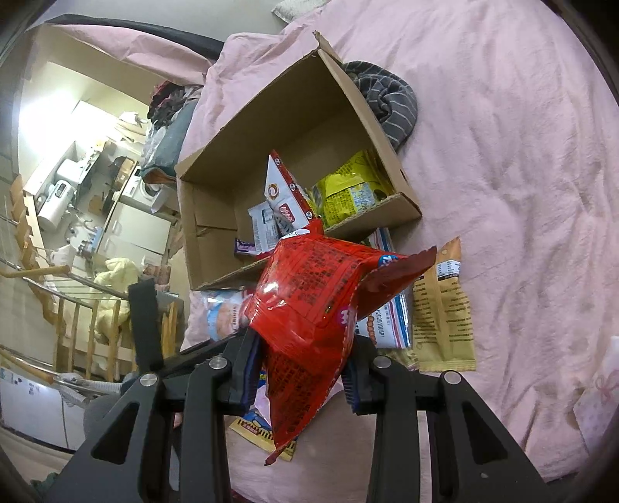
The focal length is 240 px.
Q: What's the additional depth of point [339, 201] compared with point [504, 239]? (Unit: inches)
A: 2.9 inches.
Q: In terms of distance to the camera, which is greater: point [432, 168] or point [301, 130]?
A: Point [301, 130].
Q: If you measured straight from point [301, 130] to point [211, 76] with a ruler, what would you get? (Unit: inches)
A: 27.8 inches.
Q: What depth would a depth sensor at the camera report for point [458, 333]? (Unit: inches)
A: 5.5 inches.
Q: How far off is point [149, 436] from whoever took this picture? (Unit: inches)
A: 1.6 inches.
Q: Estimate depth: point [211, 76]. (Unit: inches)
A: 26.0 inches.
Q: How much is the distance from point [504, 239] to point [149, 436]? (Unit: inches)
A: 9.6 inches.
